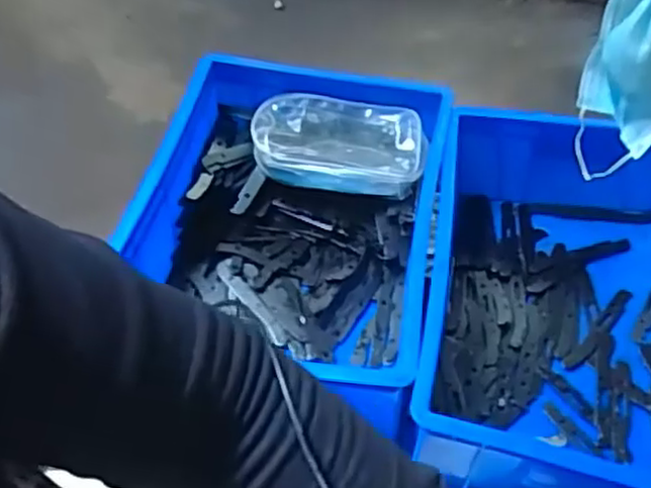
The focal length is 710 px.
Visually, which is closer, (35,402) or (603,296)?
(35,402)

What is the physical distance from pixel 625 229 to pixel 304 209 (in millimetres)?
376

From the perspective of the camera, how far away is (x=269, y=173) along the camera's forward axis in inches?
32.24

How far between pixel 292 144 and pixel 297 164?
0.027 meters

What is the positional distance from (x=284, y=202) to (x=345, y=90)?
0.150m

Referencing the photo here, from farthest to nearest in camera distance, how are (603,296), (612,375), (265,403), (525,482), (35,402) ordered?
1. (603,296)
2. (612,375)
3. (525,482)
4. (265,403)
5. (35,402)

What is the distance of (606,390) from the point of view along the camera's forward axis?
698 millimetres

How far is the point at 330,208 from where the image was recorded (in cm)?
83.1

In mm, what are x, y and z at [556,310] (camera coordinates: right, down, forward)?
(252, 73, 765)

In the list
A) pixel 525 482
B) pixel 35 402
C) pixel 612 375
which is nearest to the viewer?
pixel 35 402

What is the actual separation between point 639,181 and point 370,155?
313 millimetres

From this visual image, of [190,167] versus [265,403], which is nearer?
[265,403]

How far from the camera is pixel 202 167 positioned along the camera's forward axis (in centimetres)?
80.7

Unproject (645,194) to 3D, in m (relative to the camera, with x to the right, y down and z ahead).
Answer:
(0.375, -0.058, 0.811)

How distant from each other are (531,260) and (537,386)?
0.166 metres

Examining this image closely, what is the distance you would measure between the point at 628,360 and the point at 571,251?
0.494 ft

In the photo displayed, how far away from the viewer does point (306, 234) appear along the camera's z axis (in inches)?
32.57

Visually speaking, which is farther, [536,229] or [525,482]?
[536,229]

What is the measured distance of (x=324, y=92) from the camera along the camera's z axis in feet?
2.721

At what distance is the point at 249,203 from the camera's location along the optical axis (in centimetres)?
82.8

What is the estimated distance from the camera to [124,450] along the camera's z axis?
30.9 centimetres

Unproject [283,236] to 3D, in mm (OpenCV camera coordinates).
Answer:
(-48, -9, 826)

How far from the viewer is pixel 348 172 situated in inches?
31.11
